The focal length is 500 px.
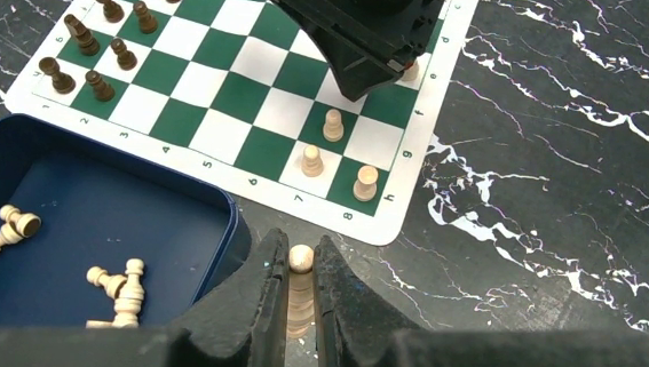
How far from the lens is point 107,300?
0.329m

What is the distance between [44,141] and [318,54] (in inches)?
8.68

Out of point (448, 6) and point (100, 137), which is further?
point (448, 6)

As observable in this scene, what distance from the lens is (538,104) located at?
0.386m

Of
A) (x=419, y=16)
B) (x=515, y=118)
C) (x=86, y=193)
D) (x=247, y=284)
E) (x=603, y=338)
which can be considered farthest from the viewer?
(x=515, y=118)

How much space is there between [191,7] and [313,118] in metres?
0.155

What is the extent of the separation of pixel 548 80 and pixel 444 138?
101 millimetres

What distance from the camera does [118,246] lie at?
0.344 m

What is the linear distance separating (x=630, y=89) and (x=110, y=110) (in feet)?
1.342

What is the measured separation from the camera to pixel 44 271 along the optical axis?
337 mm

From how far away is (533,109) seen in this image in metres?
0.385

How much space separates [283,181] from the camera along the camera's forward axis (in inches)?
14.29

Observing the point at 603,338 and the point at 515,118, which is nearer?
the point at 603,338

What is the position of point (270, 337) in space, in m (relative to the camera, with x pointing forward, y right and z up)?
(0.074, -0.008, -0.023)

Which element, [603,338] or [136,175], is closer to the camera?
[603,338]

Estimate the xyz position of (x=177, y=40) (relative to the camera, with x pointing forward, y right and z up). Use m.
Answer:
(0.412, -0.123, 0.121)

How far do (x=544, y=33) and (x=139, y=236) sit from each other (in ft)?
1.172

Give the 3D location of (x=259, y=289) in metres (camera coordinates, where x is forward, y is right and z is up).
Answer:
(0.096, -0.013, -0.021)

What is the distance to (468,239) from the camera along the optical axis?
347 mm

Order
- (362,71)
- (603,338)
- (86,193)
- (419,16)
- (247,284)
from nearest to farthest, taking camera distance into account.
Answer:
(603,338) < (247,284) < (419,16) < (362,71) < (86,193)

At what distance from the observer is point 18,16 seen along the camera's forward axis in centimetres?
42.8

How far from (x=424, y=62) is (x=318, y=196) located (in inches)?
5.62

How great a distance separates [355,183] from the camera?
35.1 centimetres
